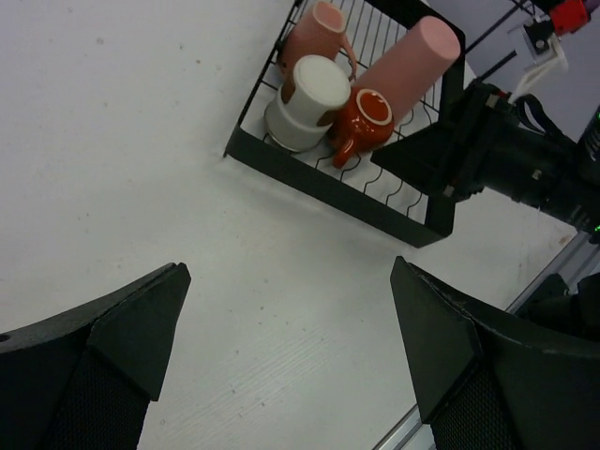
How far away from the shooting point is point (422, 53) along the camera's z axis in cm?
41.2

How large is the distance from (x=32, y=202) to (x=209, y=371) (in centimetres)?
22.4

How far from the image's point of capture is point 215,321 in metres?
0.361

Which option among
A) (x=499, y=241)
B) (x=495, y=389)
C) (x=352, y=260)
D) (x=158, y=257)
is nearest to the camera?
(x=495, y=389)

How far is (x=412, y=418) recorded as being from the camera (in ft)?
1.357

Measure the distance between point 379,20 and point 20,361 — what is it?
2.260 feet

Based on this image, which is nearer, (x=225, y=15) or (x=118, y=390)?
(x=118, y=390)

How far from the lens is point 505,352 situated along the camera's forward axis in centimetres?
7.3

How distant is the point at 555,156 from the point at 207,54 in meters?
0.402

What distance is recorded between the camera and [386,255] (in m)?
0.477

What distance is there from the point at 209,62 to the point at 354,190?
25.1 cm

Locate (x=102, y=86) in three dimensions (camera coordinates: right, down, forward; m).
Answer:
(-0.220, -0.152, 0.391)

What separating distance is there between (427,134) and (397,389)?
28.6cm

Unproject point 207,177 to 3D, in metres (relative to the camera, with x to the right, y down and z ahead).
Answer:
(-0.109, -0.056, 0.408)

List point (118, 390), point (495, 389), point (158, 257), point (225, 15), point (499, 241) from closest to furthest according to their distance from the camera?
1. point (495, 389)
2. point (118, 390)
3. point (158, 257)
4. point (225, 15)
5. point (499, 241)

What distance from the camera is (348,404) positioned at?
0.390 m

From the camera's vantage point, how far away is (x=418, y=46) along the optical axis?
411mm

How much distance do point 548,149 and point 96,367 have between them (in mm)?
323

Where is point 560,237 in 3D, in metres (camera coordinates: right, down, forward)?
(0.463, 0.018, 0.658)

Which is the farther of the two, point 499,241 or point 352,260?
point 499,241

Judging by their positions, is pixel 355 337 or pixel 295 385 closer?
pixel 295 385

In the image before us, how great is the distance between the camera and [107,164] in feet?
1.200

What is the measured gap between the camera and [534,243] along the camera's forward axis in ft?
2.035
